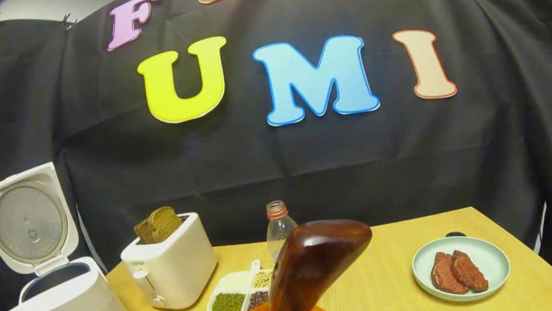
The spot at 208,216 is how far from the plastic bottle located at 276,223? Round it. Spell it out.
Forty-nine centimetres
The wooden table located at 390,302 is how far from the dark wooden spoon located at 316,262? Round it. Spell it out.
Thirty-nine centimetres
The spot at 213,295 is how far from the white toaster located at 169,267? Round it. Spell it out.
Twelve centimetres
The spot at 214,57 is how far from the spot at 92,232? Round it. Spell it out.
Ninety-one centimetres
